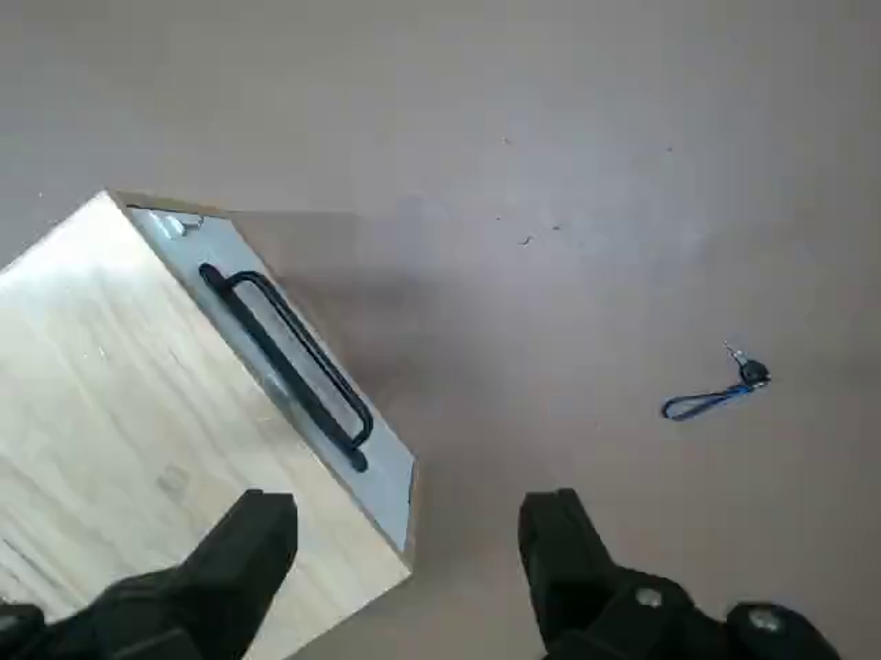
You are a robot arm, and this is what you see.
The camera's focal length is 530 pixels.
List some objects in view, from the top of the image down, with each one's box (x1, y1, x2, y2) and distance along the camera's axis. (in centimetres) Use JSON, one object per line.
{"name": "wooden box", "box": [0, 192, 416, 660], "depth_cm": 37.0}
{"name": "key with blue lanyard", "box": [661, 344, 771, 422], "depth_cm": 58.7}

